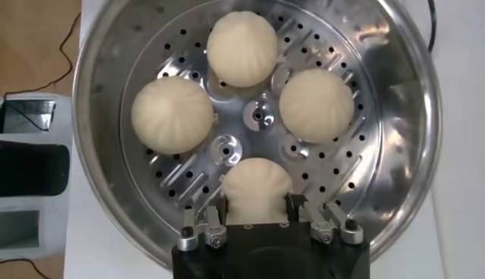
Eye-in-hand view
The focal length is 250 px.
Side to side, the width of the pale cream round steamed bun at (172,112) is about 0.07 m.
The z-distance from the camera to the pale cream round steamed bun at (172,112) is 0.22 m.
